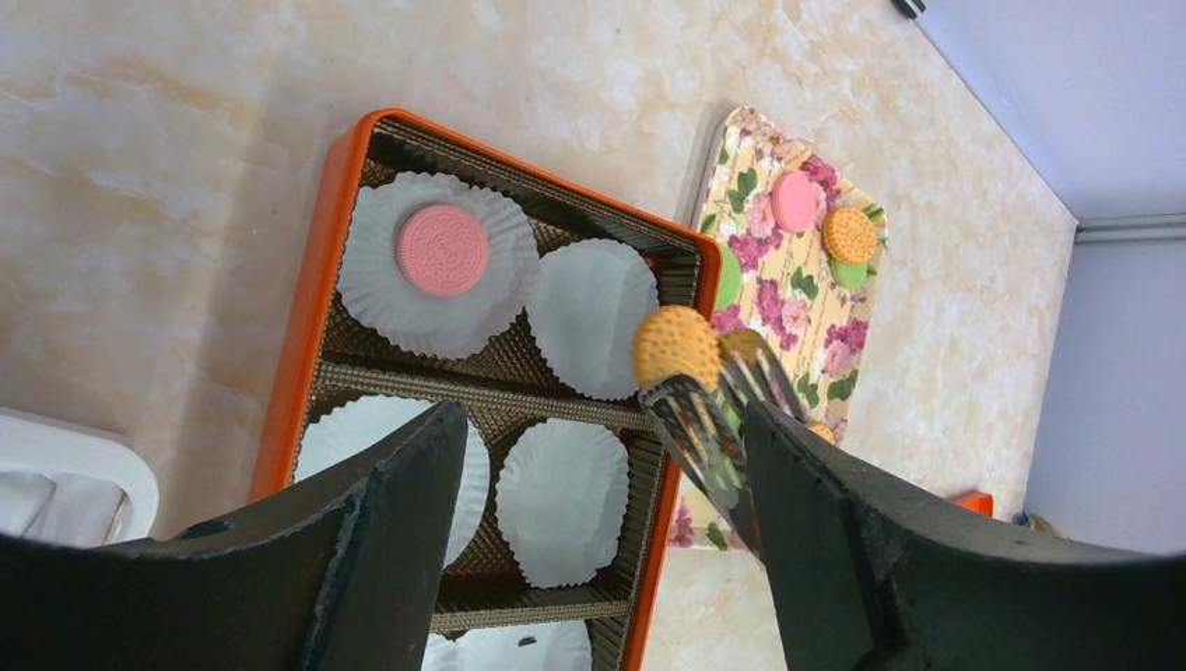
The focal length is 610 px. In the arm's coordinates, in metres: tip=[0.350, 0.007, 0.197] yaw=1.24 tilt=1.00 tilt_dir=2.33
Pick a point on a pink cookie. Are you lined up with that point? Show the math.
Pink cookie: at (442, 248)
Spot straight below the gripper: (417, 373)
Error right in the image ~ 0.022 m
Error up in the image ~ 0.057 m
Image right, in the arm's axes = (cos(yaw), sin(yaw)) = (cos(1.24), sin(1.24)) = (0.325, 0.946)
Image up, in the arm's axes = (-sin(yaw), cos(yaw)) = (-0.946, 0.325)
Move = error right * image right + error up * image up = 0.022 * (0.325, 0.946) + 0.057 * (-0.946, 0.325) = (-0.047, 0.039) m
Goal = tip + move = (0.350, 0.007) + (-0.047, 0.039) = (0.303, 0.046) m
Distance to move = sqrt((-0.047)**2 + 0.039**2) = 0.061 m
Lined up (within 0.02 m)? 0.061 >= 0.02, so no
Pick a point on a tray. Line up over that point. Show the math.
Tray: at (343, 364)
Spot straight below the gripper: (417, 373)
Error right in the image ~ -0.030 m
Error up in the image ~ 0.004 m
Image right, in the arm's axes = (cos(yaw), sin(yaw)) = (cos(1.24), sin(1.24)) = (0.325, 0.946)
Image up, in the arm's axes = (-sin(yaw), cos(yaw)) = (-0.946, 0.325)
Move = error right * image right + error up * image up = -0.030 * (0.325, 0.946) + 0.004 * (-0.946, 0.325) = (-0.014, -0.027) m
Goal = tip + move = (0.350, 0.007) + (-0.014, -0.027) = (0.336, -0.020) m
Distance to move = sqrt((-0.014)**2 + (-0.027)**2) = 0.030 m
Lined up to begin with (within 0.02 m)? 0.030 >= 0.02, so no
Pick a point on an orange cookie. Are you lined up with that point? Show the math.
Orange cookie: at (851, 234)
Spot straight below the gripper: (417, 373)
Error right in the image ~ 0.353 m
Error up in the image ~ 0.093 m
Image right, in the arm's axes = (cos(yaw), sin(yaw)) = (cos(1.24), sin(1.24)) = (0.325, 0.946)
Image up, in the arm's axes = (-sin(yaw), cos(yaw)) = (-0.946, 0.325)
Move = error right * image right + error up * image up = 0.353 * (0.325, 0.946) + 0.093 * (-0.946, 0.325) = (0.027, 0.364) m
Goal = tip + move = (0.350, 0.007) + (0.027, 0.364) = (0.377, 0.371) m
Distance to move = sqrt(0.027**2 + 0.364**2) = 0.365 m
Lined up (within 0.02 m)? 0.365 >= 0.02, so no
